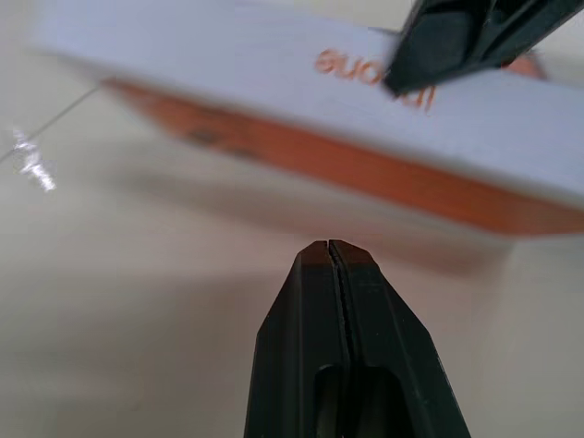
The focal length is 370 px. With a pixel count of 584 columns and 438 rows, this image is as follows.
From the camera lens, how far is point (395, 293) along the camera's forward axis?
0.227 feet

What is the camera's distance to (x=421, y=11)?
9.3 centimetres

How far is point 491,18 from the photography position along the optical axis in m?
0.091

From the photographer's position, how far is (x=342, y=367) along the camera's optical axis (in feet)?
0.188

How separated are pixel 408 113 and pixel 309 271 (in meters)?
0.053

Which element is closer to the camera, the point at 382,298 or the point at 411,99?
the point at 382,298

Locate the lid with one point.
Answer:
[303, 99]

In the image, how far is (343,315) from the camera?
65mm

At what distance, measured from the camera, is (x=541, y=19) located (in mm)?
92

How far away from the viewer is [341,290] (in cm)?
7.0

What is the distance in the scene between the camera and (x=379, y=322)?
2.47 inches

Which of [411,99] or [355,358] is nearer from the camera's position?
[355,358]

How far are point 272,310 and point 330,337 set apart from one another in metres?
0.017

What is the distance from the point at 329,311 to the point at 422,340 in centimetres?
1.7

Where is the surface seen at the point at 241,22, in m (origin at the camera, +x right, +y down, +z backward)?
(-0.014, -0.057, -0.104)

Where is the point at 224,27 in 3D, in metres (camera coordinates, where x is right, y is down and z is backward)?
(-0.020, -0.055, -0.104)
